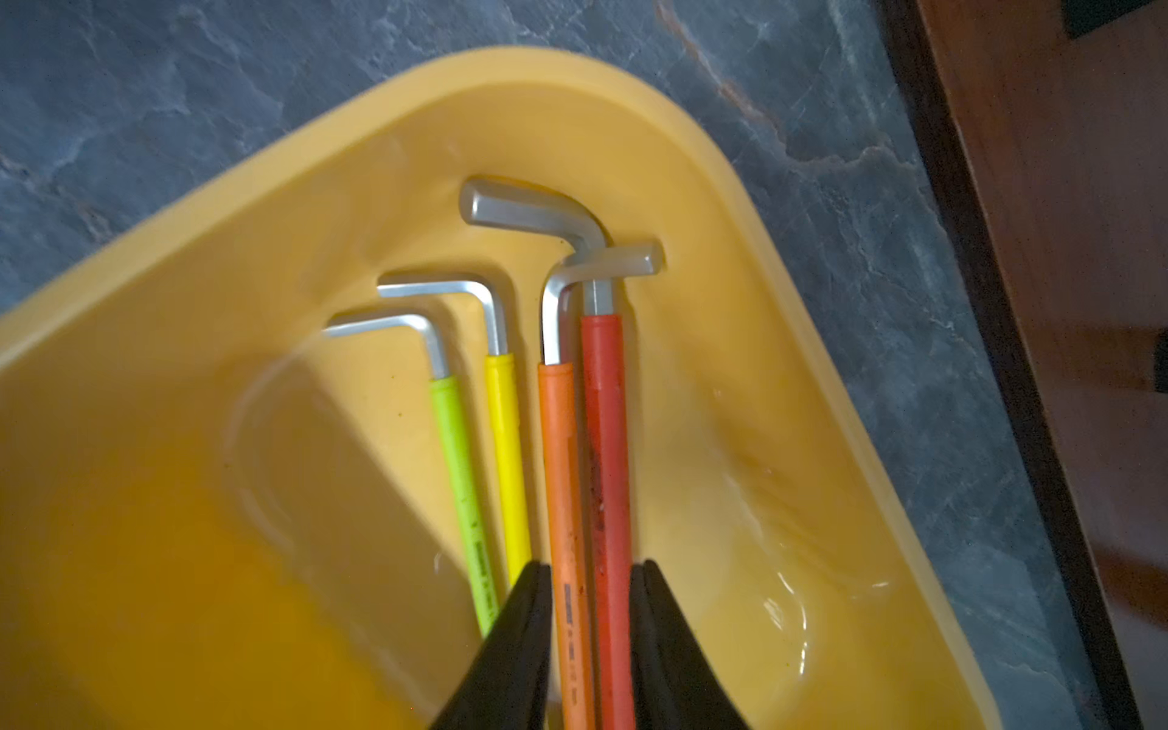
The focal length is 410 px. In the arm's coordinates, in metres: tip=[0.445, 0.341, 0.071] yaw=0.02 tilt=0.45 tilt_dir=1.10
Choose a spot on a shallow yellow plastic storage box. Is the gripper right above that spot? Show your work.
Shallow yellow plastic storage box: pixel (233, 579)
Going straight down, the gripper lands at: (559, 513)
Gap right in the image ≈ -0.090 m
Gap up in the image ≈ -0.008 m
Image right, in the arm's axes = (cos(yaw), sin(yaw)) = (cos(0.02), sin(0.02)) = (1.000, 0.020)
Image up, in the arm's axes = (-sin(yaw), cos(yaw)) = (-0.020, 1.000)
Move = gap right * image right + gap up * image up = -0.090 * (1.000, 0.020) + (-0.008) * (-0.020, 1.000) = (-0.090, -0.010) m
Target = tip + move = (0.445, 0.341) + (-0.090, -0.010) = (0.355, 0.331) m
Length of the move = sqrt((-0.090)^2 + (-0.010)^2) = 0.091 m
Lined up (within 0.02 m)? 0.091 >= 0.02, so no
